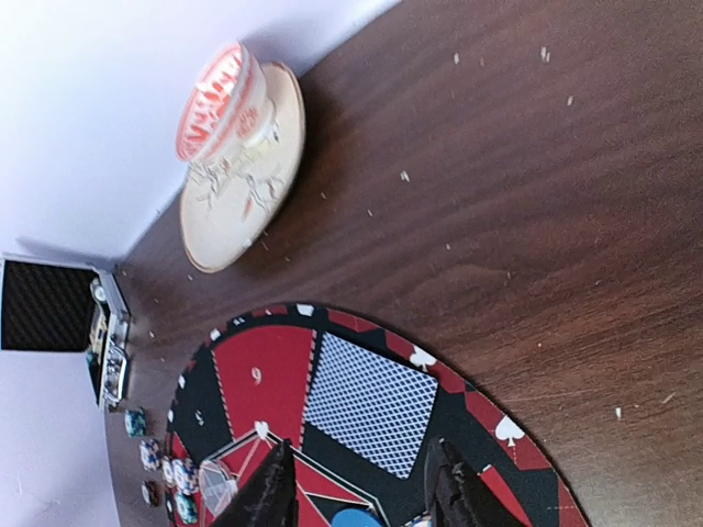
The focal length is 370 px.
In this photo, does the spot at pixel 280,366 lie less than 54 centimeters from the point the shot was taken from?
yep
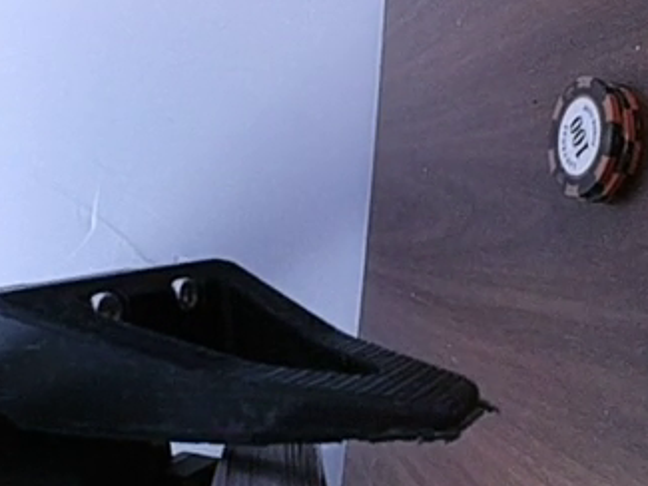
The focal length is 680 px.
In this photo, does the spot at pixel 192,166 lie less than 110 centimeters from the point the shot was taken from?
yep
